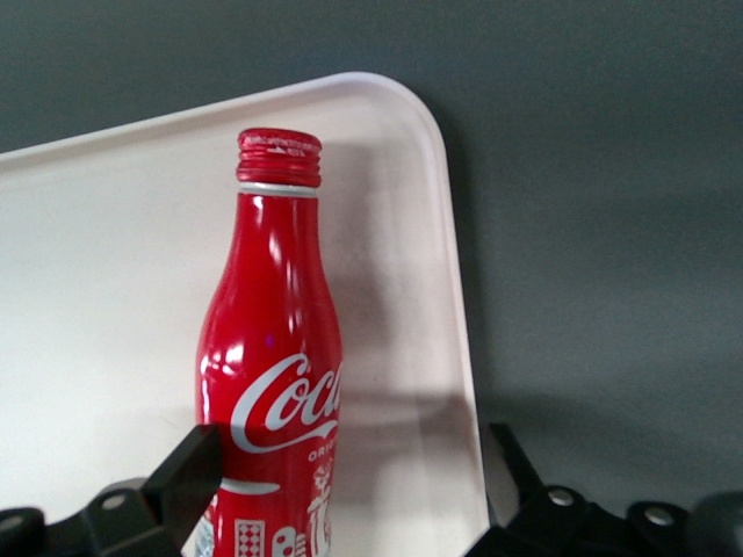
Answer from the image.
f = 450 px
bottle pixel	x=273, y=347
